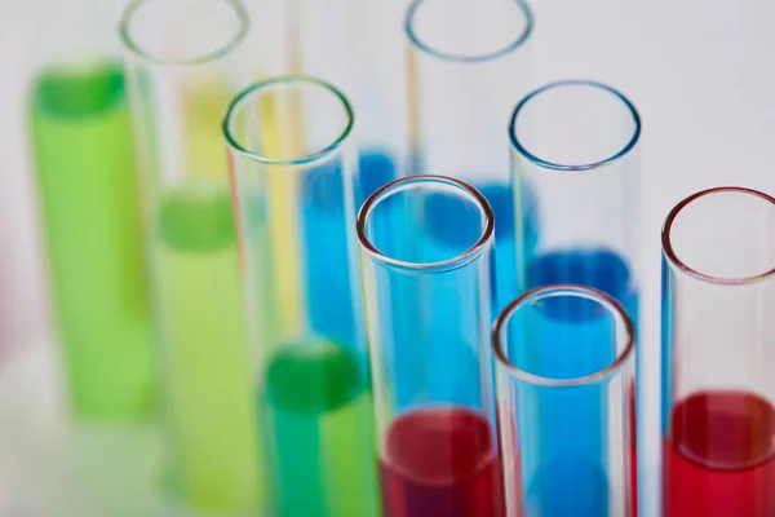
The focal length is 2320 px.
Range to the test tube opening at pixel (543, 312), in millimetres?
approximately 269 millimetres
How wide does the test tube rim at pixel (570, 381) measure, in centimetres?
approximately 1.6 centimetres
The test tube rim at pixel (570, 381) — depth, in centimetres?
approximately 25.4 centimetres
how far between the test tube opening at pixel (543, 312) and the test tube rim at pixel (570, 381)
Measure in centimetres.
approximately 1.7 centimetres
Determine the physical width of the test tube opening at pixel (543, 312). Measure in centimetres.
approximately 1.6 centimetres
